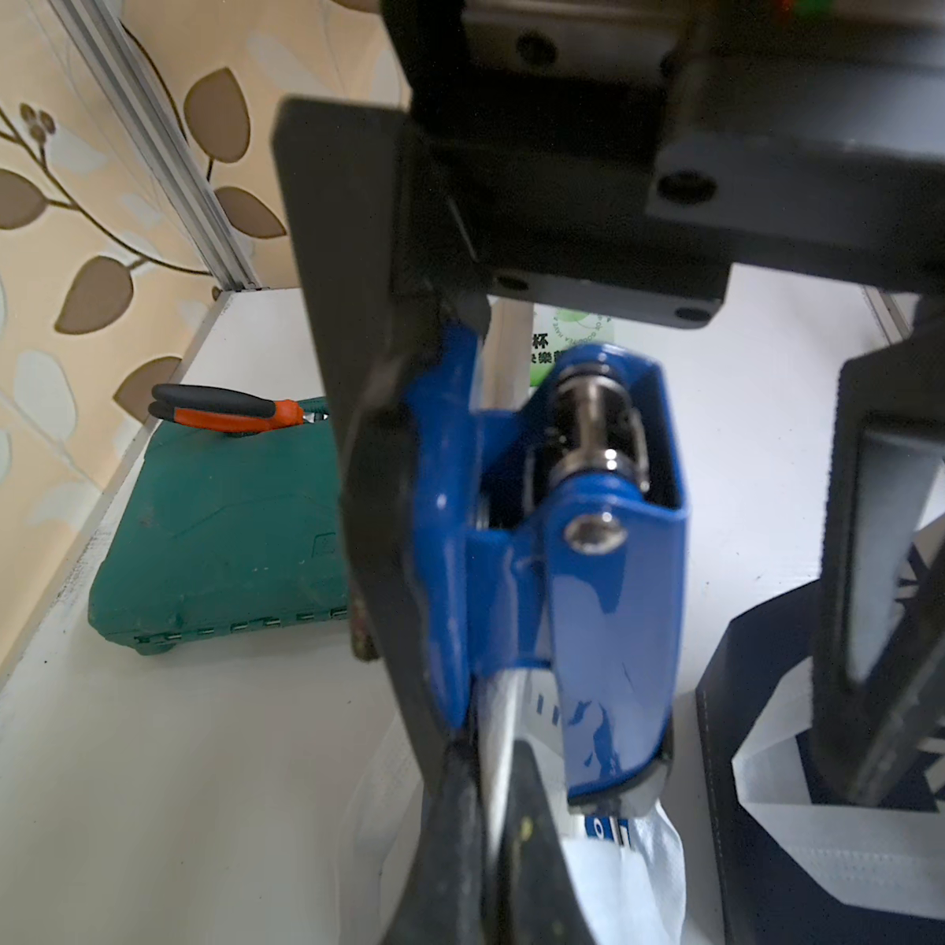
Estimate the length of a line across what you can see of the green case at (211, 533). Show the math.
True span ≈ 15.9 cm
Edge pixels: (203, 430), (220, 634)
Span in the image = sqrt((220 - 203)^2 + (634 - 430)^2) = 205 px
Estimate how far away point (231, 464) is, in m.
0.412
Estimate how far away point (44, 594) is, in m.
0.454
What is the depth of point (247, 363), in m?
0.580
